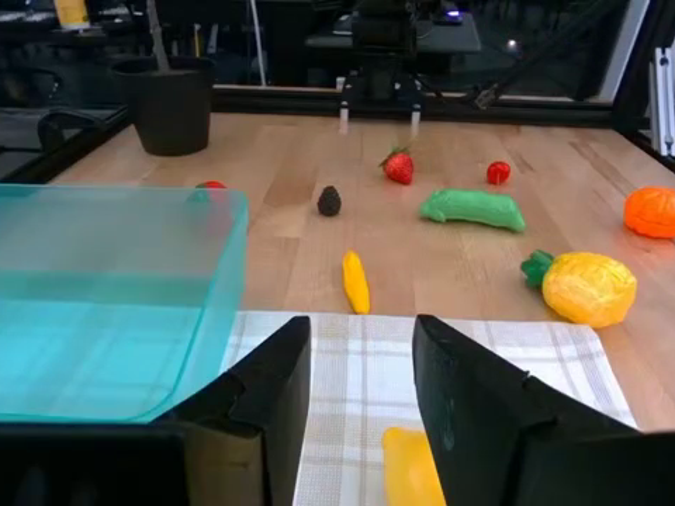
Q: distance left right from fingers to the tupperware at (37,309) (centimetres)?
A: 21cm to the left
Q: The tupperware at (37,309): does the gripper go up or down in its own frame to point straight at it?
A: down
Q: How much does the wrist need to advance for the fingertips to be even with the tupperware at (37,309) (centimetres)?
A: 18cm
